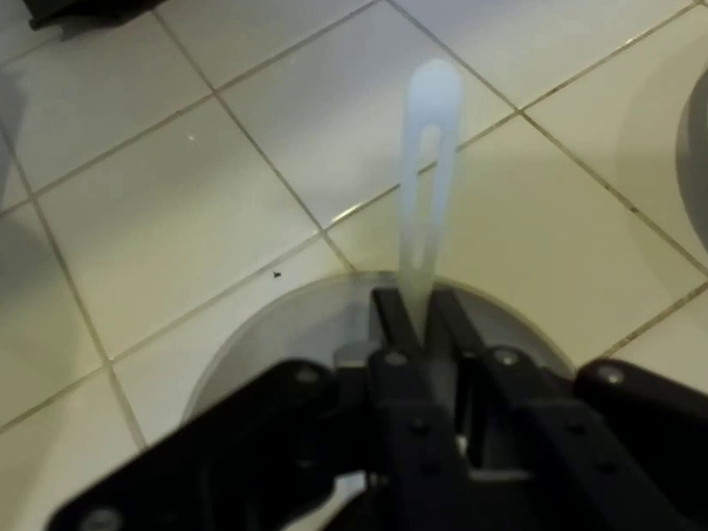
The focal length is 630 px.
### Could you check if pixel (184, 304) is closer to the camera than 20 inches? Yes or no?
yes

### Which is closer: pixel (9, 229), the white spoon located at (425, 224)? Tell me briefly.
The white spoon located at (425, 224) is closest.

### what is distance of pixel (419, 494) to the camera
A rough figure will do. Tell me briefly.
Around 3 inches.

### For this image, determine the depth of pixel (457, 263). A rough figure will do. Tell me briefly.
Somewhere near 11 inches.

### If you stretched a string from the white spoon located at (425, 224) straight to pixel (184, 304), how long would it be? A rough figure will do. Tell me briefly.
About 5 inches, straight-line.

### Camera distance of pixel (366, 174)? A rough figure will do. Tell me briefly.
Around 12 inches.

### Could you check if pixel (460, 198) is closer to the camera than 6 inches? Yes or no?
no

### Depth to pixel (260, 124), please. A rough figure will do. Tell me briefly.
13 inches from the camera.

